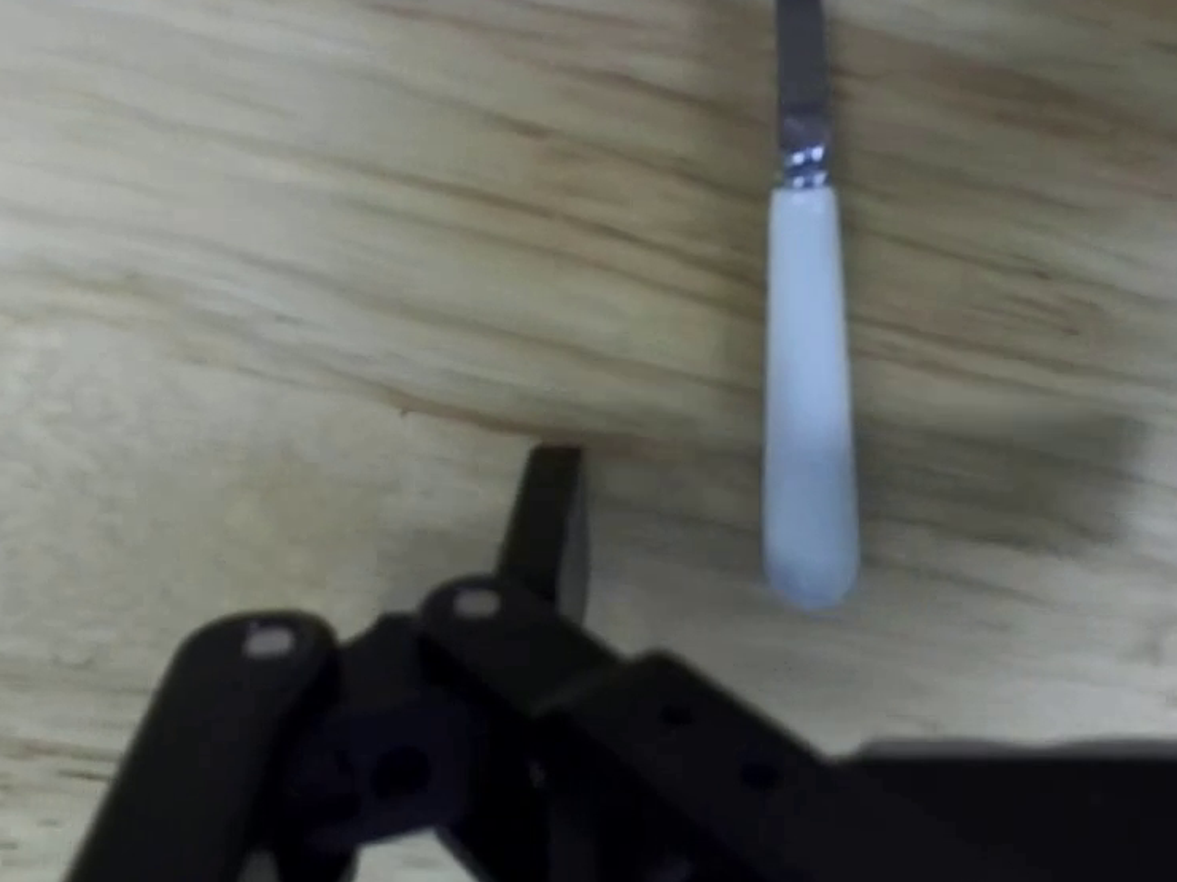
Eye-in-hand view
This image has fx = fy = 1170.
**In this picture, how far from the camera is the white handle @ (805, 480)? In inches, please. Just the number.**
6.2

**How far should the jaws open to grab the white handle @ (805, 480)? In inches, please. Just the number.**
0.4

